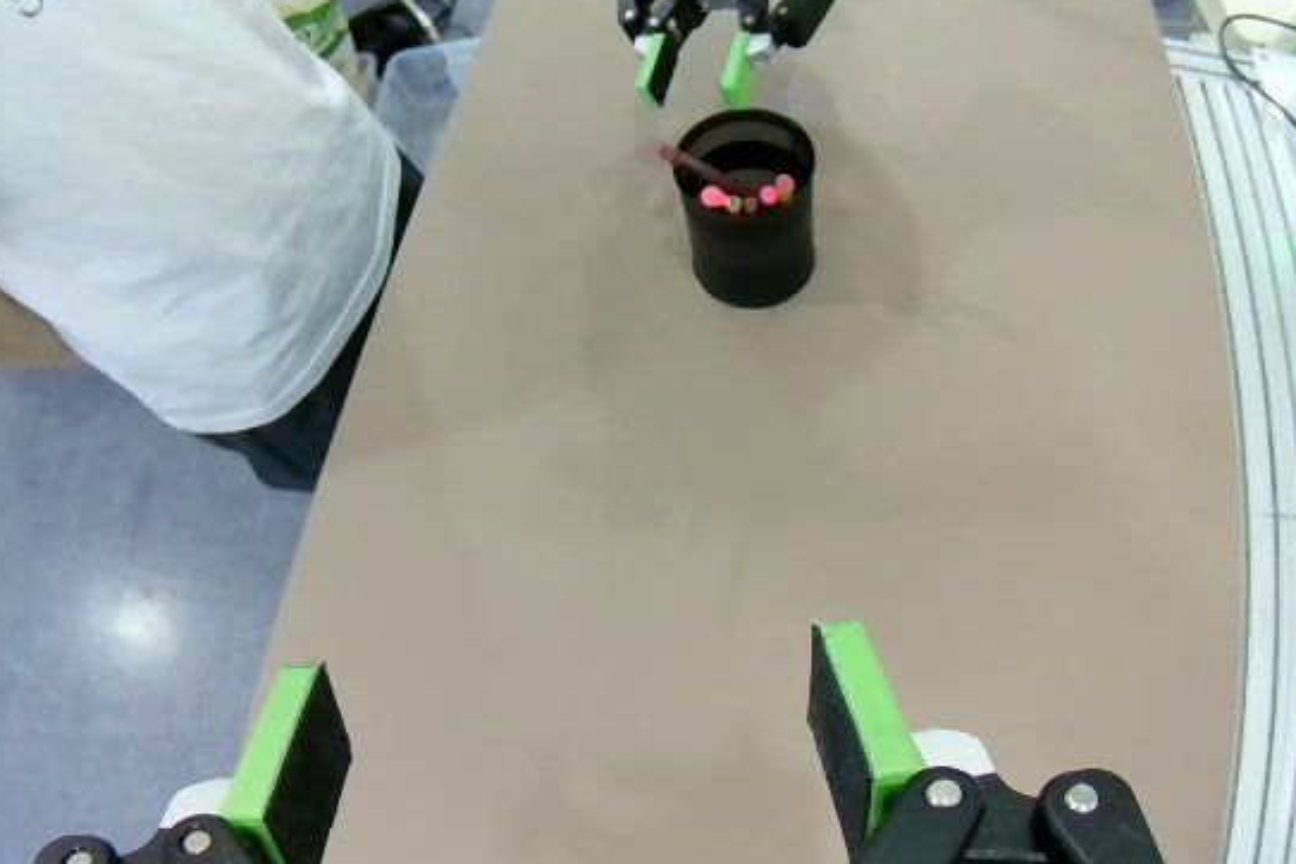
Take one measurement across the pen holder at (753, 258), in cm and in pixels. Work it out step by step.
True span ≈ 12.4 cm
Edges: (745, 110), (745, 306)
Span in the image = 306 − 110 = 196 px
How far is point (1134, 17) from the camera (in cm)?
57.2
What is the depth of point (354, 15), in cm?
223.7
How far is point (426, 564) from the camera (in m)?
0.532
